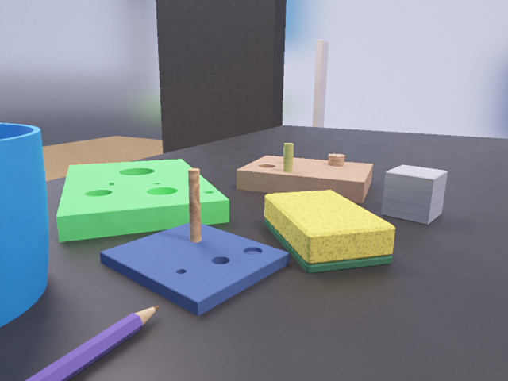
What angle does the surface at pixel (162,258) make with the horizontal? ~0°
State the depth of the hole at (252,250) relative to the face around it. ~0.3 centimetres
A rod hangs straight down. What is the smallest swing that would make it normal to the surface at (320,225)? ~0°
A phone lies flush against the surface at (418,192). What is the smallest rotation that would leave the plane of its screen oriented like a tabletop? ~90°
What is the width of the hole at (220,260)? ~1.2 centimetres
